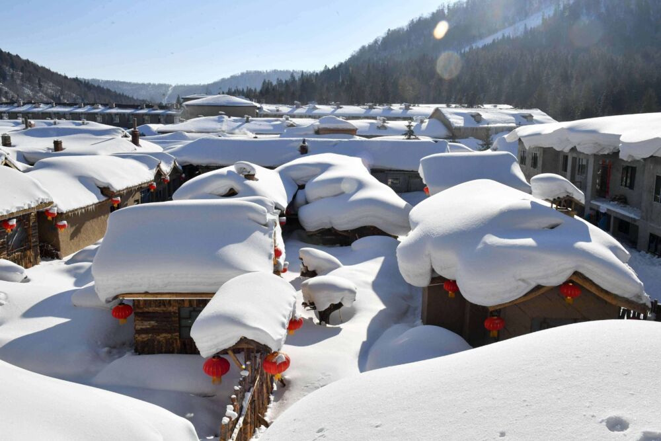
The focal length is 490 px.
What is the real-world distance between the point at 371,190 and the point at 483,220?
1161 cm

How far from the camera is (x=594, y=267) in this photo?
10023 millimetres

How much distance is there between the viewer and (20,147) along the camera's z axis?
28.4 meters

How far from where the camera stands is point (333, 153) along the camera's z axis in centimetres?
3005

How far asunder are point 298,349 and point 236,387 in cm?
380

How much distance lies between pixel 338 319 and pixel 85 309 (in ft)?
23.1

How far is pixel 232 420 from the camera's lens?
25.3 feet

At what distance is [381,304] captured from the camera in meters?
15.5

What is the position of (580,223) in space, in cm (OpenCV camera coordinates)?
(575, 6, 1132)

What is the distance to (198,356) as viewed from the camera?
11.8 meters

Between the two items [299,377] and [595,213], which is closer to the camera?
[299,377]

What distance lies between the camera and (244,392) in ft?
28.7

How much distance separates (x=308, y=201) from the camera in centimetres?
2434

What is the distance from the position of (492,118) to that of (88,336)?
173 ft

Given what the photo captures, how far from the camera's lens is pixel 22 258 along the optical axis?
17203 mm

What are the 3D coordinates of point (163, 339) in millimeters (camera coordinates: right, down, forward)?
(-4050, 2887, 11961)

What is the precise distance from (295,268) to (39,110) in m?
70.0

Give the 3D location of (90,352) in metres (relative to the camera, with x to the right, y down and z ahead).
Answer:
(-5.80, 3.18, 11.90)

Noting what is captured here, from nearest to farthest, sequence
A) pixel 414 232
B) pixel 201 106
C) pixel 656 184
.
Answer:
pixel 414 232
pixel 656 184
pixel 201 106

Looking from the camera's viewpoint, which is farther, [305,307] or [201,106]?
[201,106]

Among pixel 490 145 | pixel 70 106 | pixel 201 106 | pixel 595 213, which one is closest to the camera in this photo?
pixel 595 213

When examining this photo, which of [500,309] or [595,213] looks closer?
[500,309]

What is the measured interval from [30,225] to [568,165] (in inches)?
1027
